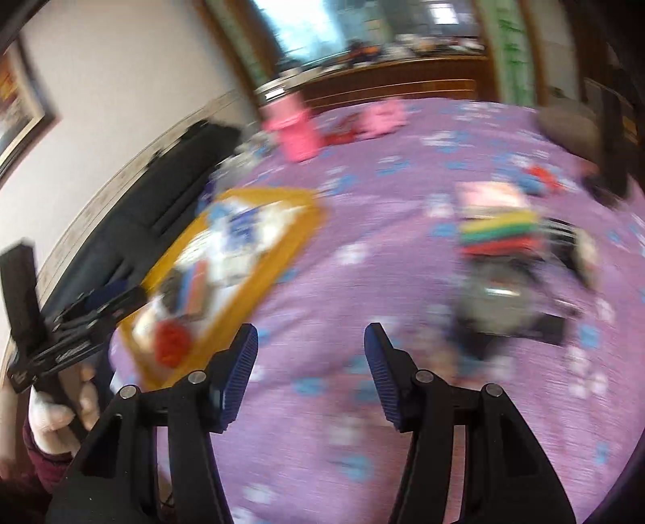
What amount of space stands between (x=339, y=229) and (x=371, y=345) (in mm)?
209

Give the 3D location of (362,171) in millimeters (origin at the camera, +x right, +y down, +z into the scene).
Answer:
(83, -148, 370)

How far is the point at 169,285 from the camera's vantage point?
311 mm

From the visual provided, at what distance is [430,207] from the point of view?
0.850 feet

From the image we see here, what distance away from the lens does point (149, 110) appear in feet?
3.54

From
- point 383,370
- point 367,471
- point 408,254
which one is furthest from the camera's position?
point 408,254

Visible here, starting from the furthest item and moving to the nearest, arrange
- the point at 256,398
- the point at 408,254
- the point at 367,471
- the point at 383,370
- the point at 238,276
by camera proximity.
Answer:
the point at 238,276, the point at 408,254, the point at 256,398, the point at 367,471, the point at 383,370

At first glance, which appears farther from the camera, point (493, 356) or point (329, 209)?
point (329, 209)

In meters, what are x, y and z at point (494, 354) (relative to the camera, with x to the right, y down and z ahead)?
(0.140, 0.067, 0.141)

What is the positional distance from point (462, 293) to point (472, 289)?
0.06m

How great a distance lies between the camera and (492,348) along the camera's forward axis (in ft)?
0.47

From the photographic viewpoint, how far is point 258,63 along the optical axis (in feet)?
3.56

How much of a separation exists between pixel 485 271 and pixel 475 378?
0.08 m

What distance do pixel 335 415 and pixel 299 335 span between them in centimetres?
8.4

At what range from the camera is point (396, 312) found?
202 millimetres

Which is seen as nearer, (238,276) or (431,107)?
(238,276)

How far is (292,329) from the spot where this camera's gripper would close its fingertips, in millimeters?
107

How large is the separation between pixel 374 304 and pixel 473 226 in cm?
12.4

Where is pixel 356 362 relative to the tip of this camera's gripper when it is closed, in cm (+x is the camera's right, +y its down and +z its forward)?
(3.7, 4.1, 5.8)

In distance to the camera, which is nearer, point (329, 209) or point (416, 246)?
point (416, 246)

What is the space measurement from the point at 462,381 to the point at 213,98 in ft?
6.36

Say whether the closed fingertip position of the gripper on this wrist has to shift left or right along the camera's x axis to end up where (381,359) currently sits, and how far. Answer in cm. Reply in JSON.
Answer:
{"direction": "right", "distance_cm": 2.7}

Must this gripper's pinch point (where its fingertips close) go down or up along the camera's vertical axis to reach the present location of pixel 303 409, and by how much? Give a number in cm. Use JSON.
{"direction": "down", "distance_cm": 7.8}

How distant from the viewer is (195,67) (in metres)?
1.20

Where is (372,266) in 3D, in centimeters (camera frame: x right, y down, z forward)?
(6.2, 0.1, 24.3)

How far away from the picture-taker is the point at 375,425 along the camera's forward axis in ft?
0.48

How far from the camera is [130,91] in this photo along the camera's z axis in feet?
3.05
